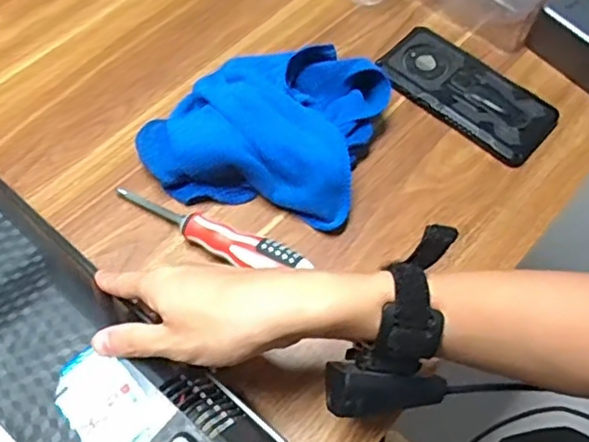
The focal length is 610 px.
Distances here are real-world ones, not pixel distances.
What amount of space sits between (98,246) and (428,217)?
0.277m

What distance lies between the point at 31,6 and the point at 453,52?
17.31 inches

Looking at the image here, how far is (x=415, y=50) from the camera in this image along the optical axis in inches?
23.74

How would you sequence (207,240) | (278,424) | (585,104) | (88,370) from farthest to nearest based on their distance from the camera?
(585,104) > (207,240) > (278,424) > (88,370)

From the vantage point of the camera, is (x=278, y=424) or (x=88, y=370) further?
(x=278, y=424)

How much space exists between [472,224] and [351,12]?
10.91 inches

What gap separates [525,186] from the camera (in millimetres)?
545

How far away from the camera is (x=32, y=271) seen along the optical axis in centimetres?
42.5

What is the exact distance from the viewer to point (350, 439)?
16.83 inches

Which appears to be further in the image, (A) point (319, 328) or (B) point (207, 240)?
(B) point (207, 240)

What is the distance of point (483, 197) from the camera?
0.539 meters

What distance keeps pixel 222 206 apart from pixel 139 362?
0.566 feet

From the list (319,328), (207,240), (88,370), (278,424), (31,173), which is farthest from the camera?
(31,173)

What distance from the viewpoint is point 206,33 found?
62.5 centimetres

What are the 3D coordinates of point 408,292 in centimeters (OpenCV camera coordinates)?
(6.4, 4.0, 34.2)

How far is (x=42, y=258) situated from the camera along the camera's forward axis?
1.424ft

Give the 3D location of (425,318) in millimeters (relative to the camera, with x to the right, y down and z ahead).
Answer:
(73, 54, 340)

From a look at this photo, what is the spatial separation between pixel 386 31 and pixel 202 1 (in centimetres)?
19.7

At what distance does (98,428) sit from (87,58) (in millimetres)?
385

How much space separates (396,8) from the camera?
655 mm

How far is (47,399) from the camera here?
0.372m

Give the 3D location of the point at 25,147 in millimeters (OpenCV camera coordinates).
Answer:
(-239, -66, 543)
